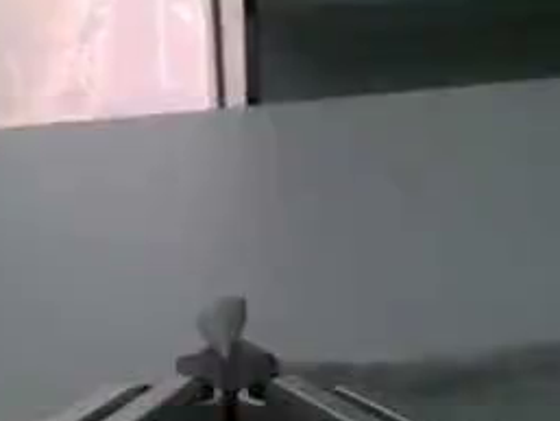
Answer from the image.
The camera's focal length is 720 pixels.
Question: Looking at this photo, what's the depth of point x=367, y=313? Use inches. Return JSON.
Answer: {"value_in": 11.9}

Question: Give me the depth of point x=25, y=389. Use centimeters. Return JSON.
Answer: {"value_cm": 26.3}

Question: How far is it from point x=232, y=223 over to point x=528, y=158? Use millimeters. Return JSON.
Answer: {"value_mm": 169}

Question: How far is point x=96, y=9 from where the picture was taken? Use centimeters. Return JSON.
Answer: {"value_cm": 150.7}

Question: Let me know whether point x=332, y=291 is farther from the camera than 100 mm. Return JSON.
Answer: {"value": true}

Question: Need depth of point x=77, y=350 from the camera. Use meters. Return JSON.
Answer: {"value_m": 0.281}

